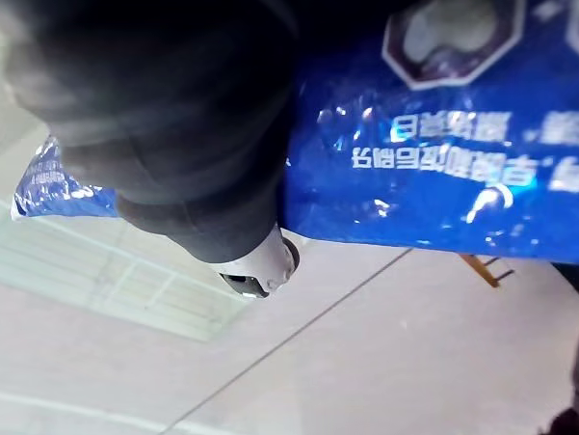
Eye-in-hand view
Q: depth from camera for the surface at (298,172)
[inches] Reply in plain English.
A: The camera is separated from the surface at (298,172) by 3.0 in.
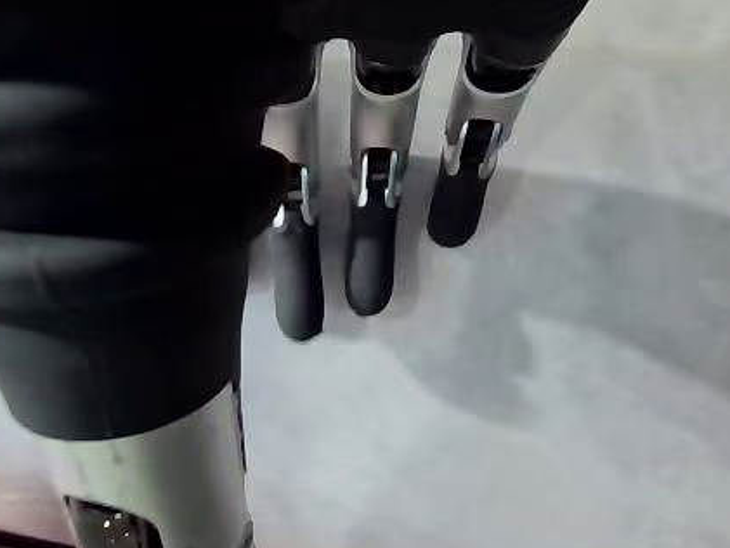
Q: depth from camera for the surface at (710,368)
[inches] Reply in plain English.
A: The camera is separated from the surface at (710,368) by 7.6 in.
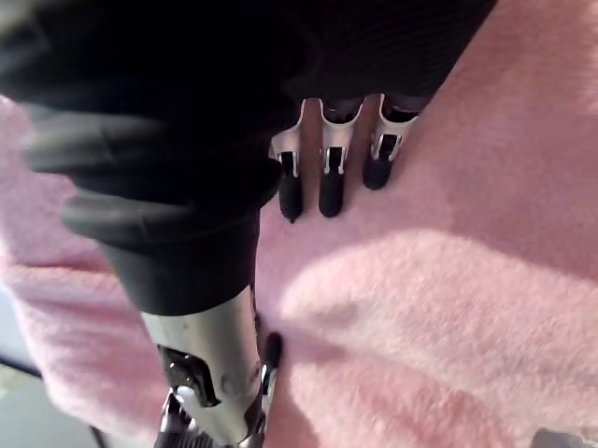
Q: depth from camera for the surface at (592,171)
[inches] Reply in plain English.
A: The camera is separated from the surface at (592,171) by 5.2 in.
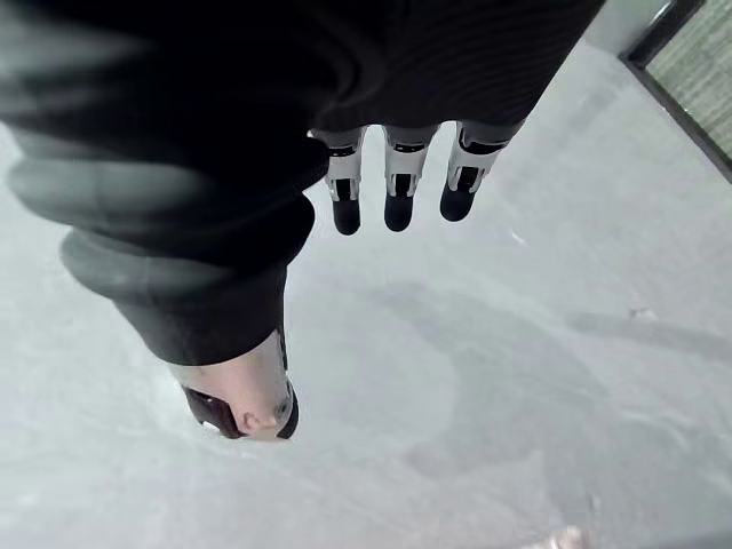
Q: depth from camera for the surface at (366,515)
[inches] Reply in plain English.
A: The camera is separated from the surface at (366,515) by 6.6 in.
